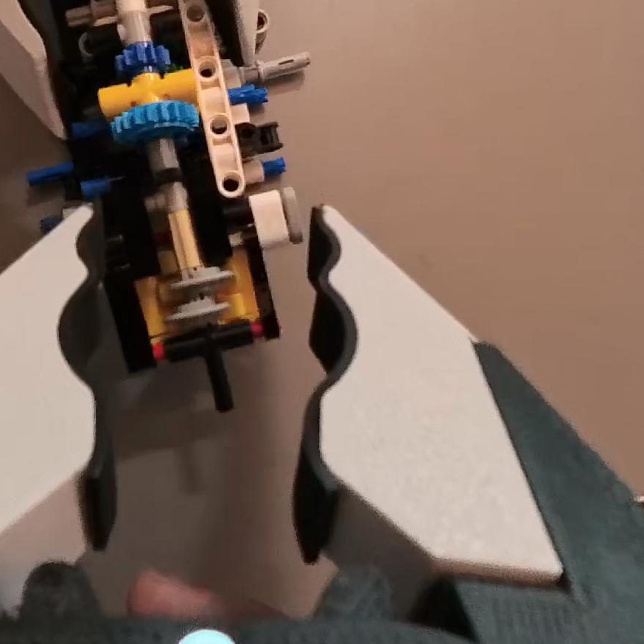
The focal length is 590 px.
Judging from the image, how far is the spot at (519, 222) from the spot at (551, 51), in centimeters? A rough figure will do. 6
Can you tell how far the spot at (551, 51) is from the camera, in centimeters? A rough figure will do. 21
I'm trying to figure out how much farther back the spot at (258, 465) is than the spot at (192, 4). Any idea, in centimeters? A rough figure will do. 5
From the camera, how far is the spot at (55, 238), in centimeters? A rough figure will do. 11
What depth does the camera see the spot at (519, 222) at, in centimeters? A rough figure will do. 21
